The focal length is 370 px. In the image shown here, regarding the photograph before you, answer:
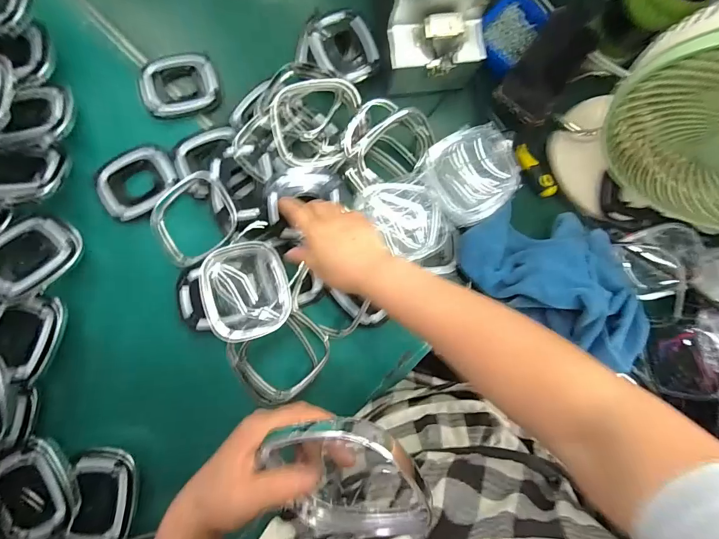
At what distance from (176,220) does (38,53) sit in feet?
0.936

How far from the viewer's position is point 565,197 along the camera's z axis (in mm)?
558

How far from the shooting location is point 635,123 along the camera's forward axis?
386mm

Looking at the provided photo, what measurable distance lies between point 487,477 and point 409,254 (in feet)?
0.891

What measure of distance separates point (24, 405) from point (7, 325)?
0.106 meters

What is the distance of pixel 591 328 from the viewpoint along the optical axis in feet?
1.656

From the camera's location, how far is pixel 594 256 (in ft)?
1.699

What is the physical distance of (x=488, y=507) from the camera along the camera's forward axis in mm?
277

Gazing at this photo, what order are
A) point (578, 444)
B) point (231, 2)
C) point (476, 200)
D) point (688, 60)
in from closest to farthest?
point (578, 444)
point (688, 60)
point (476, 200)
point (231, 2)

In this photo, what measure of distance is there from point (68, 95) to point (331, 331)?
484 millimetres

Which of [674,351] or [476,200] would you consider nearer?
[476,200]

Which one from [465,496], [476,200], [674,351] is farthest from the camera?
[674,351]

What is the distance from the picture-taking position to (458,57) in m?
0.486

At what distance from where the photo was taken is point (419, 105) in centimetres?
58.5

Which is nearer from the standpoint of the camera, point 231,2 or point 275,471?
point 275,471

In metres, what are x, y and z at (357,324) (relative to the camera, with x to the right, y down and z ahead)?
(-0.004, 0.075, 0.508)

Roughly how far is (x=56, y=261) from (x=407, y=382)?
1.617 feet

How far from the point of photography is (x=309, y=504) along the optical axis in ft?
0.956

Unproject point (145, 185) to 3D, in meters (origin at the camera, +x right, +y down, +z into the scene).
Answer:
(-0.306, -0.120, 0.508)

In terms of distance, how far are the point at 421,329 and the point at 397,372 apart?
0.750 feet

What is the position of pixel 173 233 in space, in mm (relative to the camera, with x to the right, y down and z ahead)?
(-265, -52, 512)

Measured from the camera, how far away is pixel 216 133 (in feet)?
1.676

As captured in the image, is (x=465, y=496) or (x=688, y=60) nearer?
(x=465, y=496)
